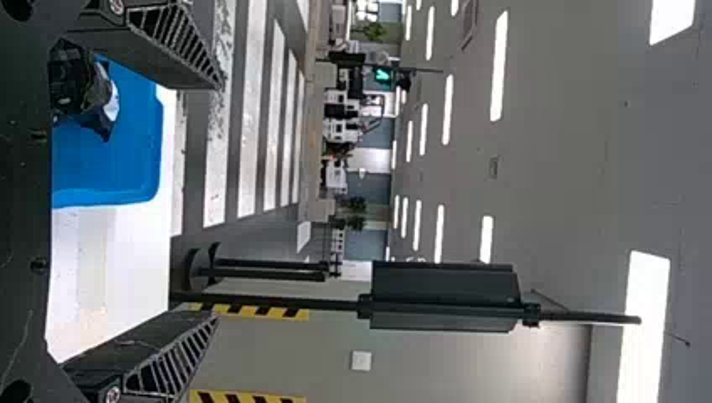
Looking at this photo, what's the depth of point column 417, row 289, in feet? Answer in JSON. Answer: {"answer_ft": 5.6}
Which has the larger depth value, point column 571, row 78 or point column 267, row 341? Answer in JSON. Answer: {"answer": "point column 571, row 78"}
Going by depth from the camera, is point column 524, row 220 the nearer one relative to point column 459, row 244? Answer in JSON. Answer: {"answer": true}
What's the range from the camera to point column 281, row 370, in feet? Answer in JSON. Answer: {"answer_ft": 7.6}
